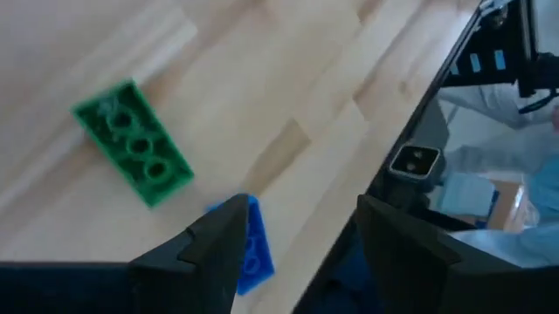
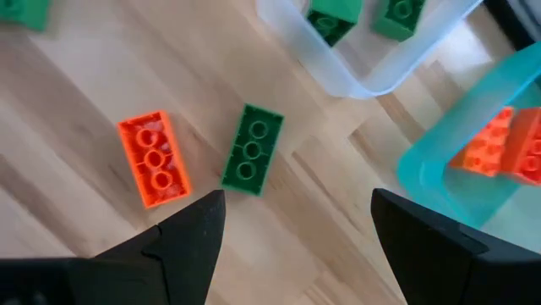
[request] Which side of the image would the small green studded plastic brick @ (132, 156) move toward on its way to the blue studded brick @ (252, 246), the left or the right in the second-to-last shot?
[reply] right
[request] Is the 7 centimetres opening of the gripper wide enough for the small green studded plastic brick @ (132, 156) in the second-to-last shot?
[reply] yep
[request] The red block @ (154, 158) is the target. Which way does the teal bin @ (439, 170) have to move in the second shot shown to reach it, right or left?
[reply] left
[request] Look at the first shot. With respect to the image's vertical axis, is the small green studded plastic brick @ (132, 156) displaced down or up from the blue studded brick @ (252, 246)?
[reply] up
